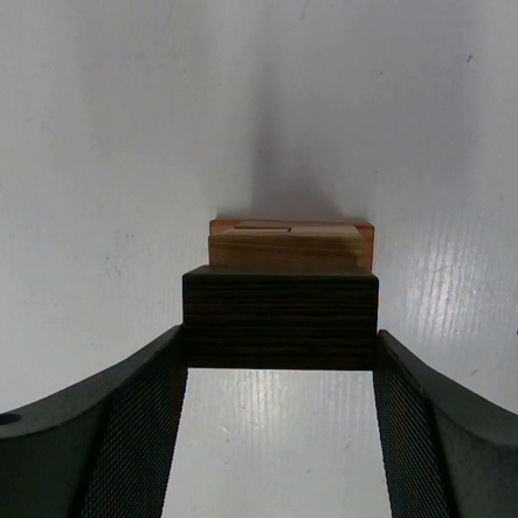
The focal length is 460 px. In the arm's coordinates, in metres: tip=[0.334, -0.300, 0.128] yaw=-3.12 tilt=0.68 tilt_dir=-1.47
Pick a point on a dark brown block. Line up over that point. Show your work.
Dark brown block: at (247, 318)
Going straight down, the gripper lands at: (280, 337)
Error right in the picture ≈ -0.009 m
Error up in the picture ≈ 0.010 m
Picture right, in the arm's axes = (cos(yaw), sin(yaw)) = (cos(-3.12), sin(-3.12)) = (-1.000, -0.022)
Picture up, in the arm's axes = (-sin(yaw), cos(yaw)) = (0.022, -1.000)
Move = error right * picture right + error up * picture up = -0.009 * (-1.000, -0.022) + 0.010 * (0.022, -1.000) = (0.009, -0.010) m
Target = tip + move = (0.334, -0.300) + (0.009, -0.010) = (0.343, -0.310) m
Distance to move = sqrt(0.009^2 + (-0.010)^2) = 0.013 m
Lined up already (within 0.02 m)? 0.013 < 0.02, so yes
